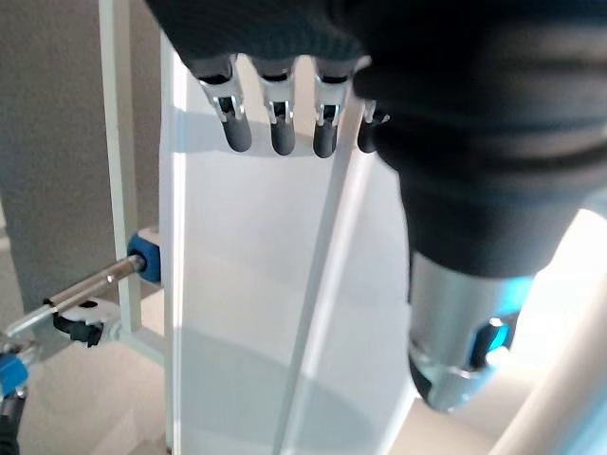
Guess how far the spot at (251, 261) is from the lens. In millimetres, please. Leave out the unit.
226

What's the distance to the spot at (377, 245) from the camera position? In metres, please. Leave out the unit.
0.186

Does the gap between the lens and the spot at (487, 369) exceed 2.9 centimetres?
Yes

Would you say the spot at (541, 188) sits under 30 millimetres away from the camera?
No

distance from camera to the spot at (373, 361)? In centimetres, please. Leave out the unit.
20.9

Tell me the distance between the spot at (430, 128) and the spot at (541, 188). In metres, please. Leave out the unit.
0.019

